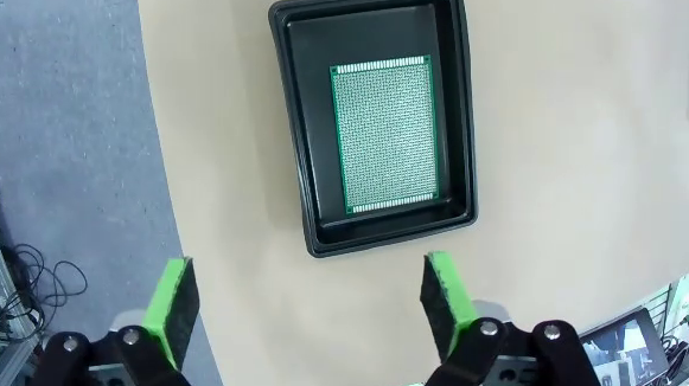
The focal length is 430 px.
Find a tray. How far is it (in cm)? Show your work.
Location: (299, 127)
Opposite edges: (290, 131), (471, 101)
Size in the image = √((471 − 290)² + (131 − 101)²) = 183 px
Real size ≈ 13.4 cm
Depth = focal length × real size / size in the image = 430 × 13.4 / 183 = 31.5 cm
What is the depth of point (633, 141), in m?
0.358
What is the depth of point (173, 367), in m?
0.087
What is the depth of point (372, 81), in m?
0.317
